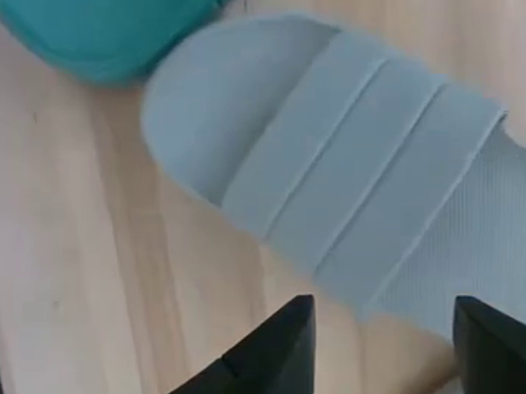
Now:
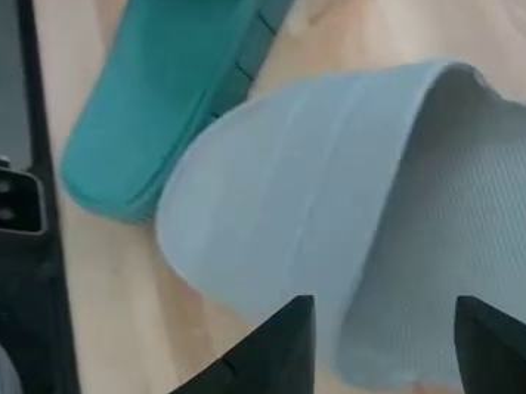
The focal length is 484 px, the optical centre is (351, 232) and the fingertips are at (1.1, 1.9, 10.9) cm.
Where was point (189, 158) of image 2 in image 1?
[189, 50]
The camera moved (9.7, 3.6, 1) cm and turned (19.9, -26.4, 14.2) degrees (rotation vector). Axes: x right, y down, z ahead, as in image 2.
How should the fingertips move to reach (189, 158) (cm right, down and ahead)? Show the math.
In image 1: (189, 50)
Lens distortion: small
With the camera's turn undone = (189, 50) rotated by (-19.9, 26.4, -14.2) degrees = (405, 245)
Shift in x = 405 − 189 = 216 px
Pixels from centre = 405 − 351 = 54 px
Depth = (focal length × move right − pixels from centre × move ahead) ÷ shift = (484 × 9.7 − 54 × 1) ÷ 216 = (4694.8 − 54) ÷ 216 = 4640.8 ÷ 216 = 21.5 cm
Right of the camera = (x − centre x) × depth ÷ focal length = (189 − 351) × 21.5 ÷ 484 = -7.2 cm
Down from the camera = (y − centre y) × depth ÷ focal length = (158 − 232) × 21.5 ÷ 484 = -3.3 cm
From the fingertips = (right, down, depth) − fingertips = (-7.2, -3.3, 21.5) − (1.1, 1.9, 10.9) = (-8.3, -5.2, 10.6) cm
Between the fingers? no
